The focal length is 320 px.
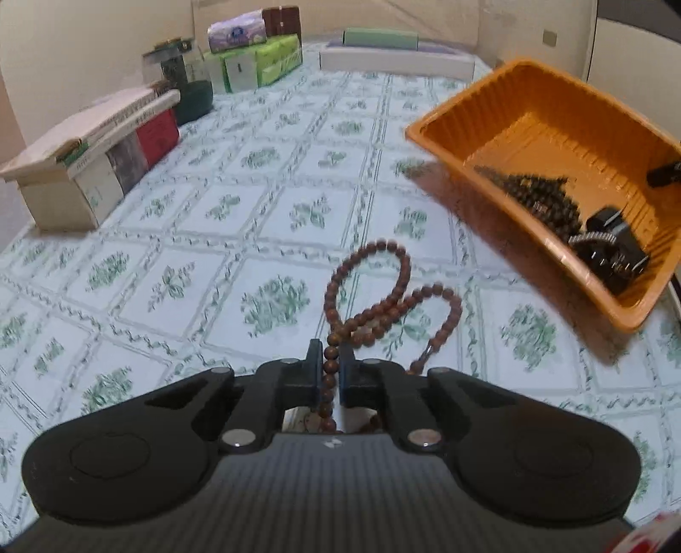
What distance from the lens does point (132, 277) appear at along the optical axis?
0.757 feet

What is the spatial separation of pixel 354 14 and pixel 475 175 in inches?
61.32

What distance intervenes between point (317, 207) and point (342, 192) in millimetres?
31

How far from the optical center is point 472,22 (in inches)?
43.46

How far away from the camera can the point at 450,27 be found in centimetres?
115.1

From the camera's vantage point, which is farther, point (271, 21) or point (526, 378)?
point (271, 21)

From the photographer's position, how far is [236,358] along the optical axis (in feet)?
0.59

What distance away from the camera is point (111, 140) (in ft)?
0.93

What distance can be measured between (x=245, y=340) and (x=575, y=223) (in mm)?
262

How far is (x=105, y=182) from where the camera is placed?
0.29 metres

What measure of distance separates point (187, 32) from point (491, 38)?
1.69 m

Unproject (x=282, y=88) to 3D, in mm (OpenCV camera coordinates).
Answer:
(-97, -349, 534)

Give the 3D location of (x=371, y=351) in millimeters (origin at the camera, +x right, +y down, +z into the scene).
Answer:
(22, 47, 180)

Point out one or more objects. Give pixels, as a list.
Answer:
- brown bead strand (385,298)

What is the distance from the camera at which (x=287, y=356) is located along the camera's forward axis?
0.18m

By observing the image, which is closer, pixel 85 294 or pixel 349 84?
pixel 85 294

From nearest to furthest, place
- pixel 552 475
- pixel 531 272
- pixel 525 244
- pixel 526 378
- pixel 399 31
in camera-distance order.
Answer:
pixel 552 475, pixel 526 378, pixel 531 272, pixel 525 244, pixel 399 31

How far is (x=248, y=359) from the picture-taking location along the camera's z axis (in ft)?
0.59
